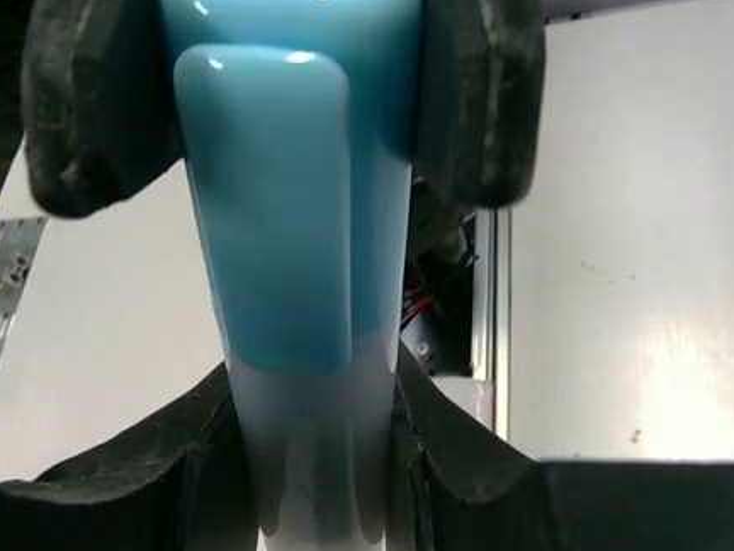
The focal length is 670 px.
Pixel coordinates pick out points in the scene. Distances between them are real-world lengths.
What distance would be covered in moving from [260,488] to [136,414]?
0.516 metres

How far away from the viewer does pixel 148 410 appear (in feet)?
1.915

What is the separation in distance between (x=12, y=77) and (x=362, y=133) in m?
2.769

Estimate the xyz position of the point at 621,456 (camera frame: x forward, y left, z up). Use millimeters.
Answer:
(444, -167, -119)

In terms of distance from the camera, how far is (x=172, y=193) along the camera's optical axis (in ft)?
2.282

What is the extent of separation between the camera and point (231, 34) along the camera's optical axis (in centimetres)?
6.3

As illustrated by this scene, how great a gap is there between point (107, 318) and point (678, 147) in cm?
53.4

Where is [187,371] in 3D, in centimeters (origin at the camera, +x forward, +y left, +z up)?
(58.8, 15.9, -8.5)

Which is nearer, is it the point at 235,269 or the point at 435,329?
the point at 235,269

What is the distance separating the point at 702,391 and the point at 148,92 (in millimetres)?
461

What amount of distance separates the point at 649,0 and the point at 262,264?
2.223 ft

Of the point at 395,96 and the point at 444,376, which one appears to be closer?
the point at 395,96

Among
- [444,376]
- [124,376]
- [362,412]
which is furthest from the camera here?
[124,376]

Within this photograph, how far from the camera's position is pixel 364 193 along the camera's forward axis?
0.077 metres

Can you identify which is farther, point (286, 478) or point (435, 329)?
point (435, 329)

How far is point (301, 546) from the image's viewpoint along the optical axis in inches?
4.76

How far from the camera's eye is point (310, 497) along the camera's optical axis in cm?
11.0

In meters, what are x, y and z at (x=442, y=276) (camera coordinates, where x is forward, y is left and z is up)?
(0.509, -0.057, -0.001)

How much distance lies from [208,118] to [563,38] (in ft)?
2.035

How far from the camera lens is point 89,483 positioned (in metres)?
0.069

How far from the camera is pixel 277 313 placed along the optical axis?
8.3 cm

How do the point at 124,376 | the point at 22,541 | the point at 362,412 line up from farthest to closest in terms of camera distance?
1. the point at 124,376
2. the point at 362,412
3. the point at 22,541

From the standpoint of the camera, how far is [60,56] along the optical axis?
54mm
